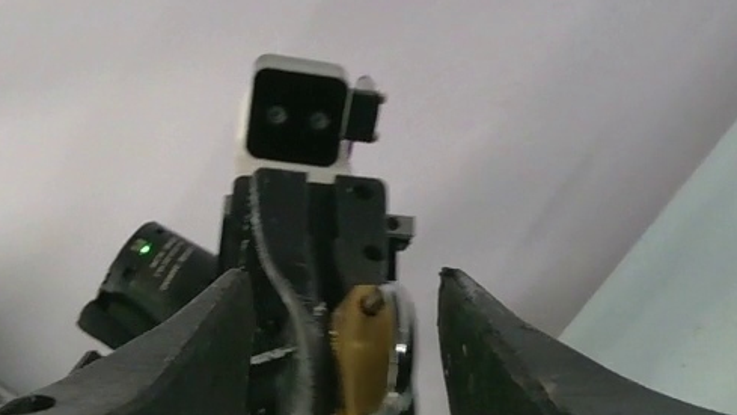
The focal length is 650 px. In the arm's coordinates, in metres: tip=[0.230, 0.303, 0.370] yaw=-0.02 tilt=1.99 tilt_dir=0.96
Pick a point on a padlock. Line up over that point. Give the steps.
Padlock: pixel (360, 362)
Going straight down, the gripper lands at: (375, 305)
Gap right in the picture ~ -0.012 m
Gap up in the picture ~ -0.004 m
Picture right, in the arm's axes = (cos(yaw), sin(yaw)) = (cos(-0.02), sin(-0.02)) = (1.000, -0.020)
Picture up, in the arm's axes = (-sin(yaw), cos(yaw)) = (0.020, 1.000)
Move = gap right * picture right + gap up * picture up = -0.012 * (1.000, -0.020) + (-0.004) * (0.020, 1.000) = (-0.012, -0.004) m
New position = tip + move = (0.230, 0.303) + (-0.012, -0.004) = (0.218, 0.299) m
Length of the move = sqrt((-0.012)**2 + (-0.004)**2) = 0.013 m
Lined up before moving (within 0.02 m)? 0.013 < 0.02, so yes
